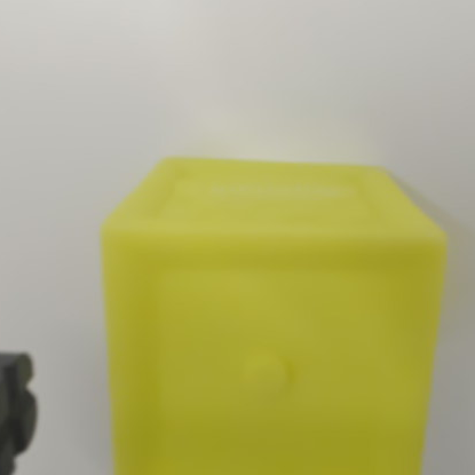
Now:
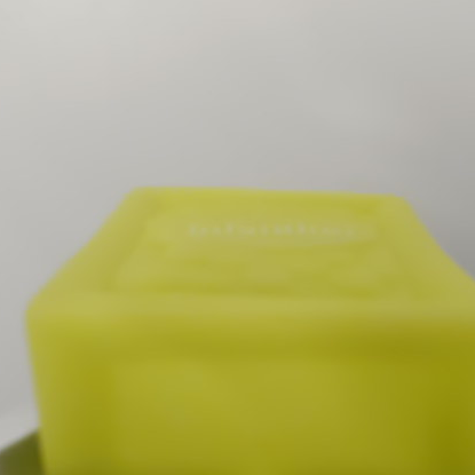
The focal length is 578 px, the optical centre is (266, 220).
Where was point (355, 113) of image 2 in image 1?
[424, 154]
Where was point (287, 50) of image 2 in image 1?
[305, 43]
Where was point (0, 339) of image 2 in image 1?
out of view
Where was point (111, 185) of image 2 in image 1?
[0, 278]
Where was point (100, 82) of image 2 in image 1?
out of view
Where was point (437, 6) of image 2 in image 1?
out of view
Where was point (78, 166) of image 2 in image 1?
out of view
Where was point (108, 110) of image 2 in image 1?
out of view
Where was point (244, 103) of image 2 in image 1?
[228, 137]
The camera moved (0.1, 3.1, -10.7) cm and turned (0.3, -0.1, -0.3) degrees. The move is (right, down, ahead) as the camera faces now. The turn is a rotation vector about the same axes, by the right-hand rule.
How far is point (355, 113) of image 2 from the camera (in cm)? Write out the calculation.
Same point in image 1: (424, 154)
Lens distortion: small
With the camera's turn undone = (424, 154) rotated by (-0.3, 0.1, 0.3) degrees = (425, 158)
Shift in x = 425 - 355 = 70 px
Pixels from centre = 425 - 266 = 159 px
Depth = (focal length × move right - pixels from centre × move ahead) / shift = (578 × 0.1 - 159 × (-10.7)) / 70 = (57.8 - (-1701.3)) / 70 = 1759.1 / 70 = 25.1 cm
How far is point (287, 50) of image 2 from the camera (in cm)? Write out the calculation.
Same point in image 1: (305, 43)
Lens distortion: small
With the camera's turn undone = (305, 43) rotated by (-0.3, 0.1, 0.3) degrees = (307, 46)
Shift in x = 307 - 287 = 20 px
Pixels from centre = 307 - 266 = 41 px
Depth = (focal length × move right - pixels from centre × move ahead) / shift = (578 × 0.1 - 41 × (-10.7)) / 20 = (57.8 - (-438.7)) / 20 = 496.5 / 20 = 24.8 cm
